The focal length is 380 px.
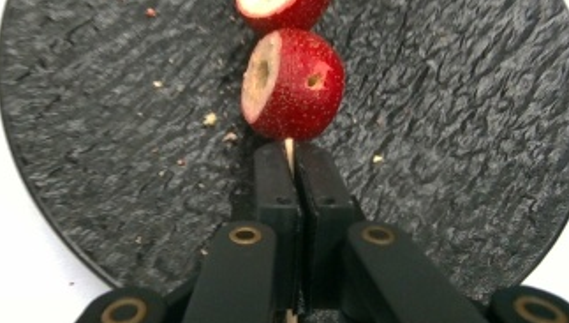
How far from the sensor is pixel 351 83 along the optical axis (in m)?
0.148

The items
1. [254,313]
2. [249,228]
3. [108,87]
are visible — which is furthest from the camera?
[108,87]

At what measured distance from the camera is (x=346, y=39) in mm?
154

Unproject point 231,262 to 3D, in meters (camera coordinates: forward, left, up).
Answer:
(0.065, 0.009, -0.017)

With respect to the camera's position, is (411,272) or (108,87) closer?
(411,272)

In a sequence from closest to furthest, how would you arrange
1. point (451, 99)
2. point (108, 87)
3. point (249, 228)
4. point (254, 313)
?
point (254, 313) → point (249, 228) → point (108, 87) → point (451, 99)

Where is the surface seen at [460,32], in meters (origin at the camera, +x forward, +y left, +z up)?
(0.158, -0.070, 0.052)

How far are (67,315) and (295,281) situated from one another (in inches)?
3.23

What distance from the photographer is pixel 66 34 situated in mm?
125

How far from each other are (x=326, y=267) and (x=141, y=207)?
63mm

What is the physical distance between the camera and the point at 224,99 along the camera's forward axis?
137 mm

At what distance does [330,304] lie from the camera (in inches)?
3.21

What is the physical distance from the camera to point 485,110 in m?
0.148

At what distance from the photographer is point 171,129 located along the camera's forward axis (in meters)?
0.128

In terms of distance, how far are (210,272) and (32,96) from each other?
0.094 metres

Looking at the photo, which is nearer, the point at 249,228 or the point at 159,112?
the point at 249,228

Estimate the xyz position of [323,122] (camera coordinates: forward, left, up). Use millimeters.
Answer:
(102, -10, 10)

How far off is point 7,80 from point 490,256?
6.34 inches

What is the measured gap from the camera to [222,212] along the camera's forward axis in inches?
4.78

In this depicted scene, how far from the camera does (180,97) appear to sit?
13.3cm

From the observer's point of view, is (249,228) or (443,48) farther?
(443,48)

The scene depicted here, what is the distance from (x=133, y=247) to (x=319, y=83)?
0.228 feet

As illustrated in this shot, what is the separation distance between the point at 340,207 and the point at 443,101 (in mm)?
93
